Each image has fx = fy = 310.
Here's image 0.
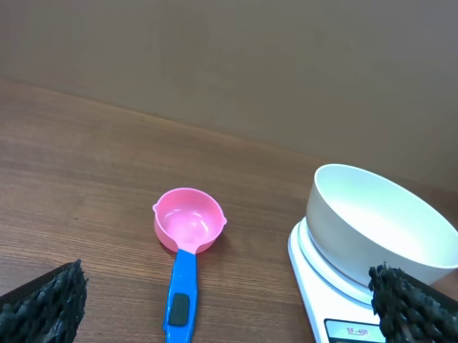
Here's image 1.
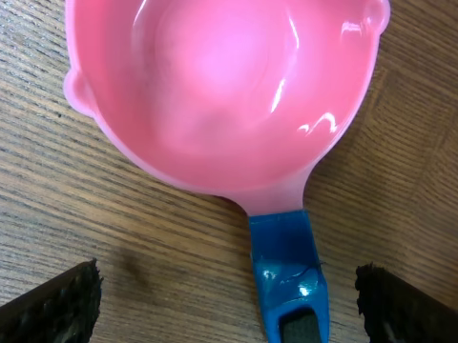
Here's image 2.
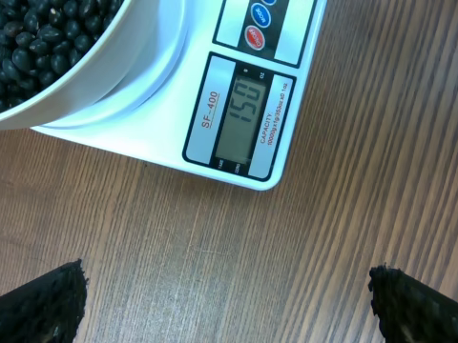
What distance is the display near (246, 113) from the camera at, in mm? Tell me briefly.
The depth is 188 mm.
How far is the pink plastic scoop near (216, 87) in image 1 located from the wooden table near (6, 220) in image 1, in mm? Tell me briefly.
I'd say 82 mm.
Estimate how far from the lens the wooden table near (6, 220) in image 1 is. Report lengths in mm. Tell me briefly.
The camera is 103 mm from the wooden table near (6, 220) in image 1.
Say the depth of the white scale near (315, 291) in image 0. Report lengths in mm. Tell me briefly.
Depth: 304 mm.
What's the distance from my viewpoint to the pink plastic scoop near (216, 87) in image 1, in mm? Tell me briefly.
The depth is 103 mm.
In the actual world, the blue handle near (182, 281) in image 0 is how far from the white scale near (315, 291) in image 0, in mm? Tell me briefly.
It's about 133 mm.
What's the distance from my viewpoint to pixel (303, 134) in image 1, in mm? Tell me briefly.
It's about 93 mm away.
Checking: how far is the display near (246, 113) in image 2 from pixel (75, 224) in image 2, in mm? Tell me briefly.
Around 137 mm, point to point.
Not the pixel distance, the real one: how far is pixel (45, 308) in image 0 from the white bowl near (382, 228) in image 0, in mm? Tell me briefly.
Around 390 mm.
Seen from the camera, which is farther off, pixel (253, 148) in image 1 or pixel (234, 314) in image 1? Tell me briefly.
Pixel (234, 314) in image 1 lies farther out.
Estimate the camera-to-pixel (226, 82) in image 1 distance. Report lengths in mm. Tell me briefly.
Roughly 103 mm.
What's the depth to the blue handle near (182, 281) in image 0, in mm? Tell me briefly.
275 mm from the camera.
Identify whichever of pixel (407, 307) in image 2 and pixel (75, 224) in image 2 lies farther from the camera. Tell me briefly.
Farther: pixel (75, 224) in image 2
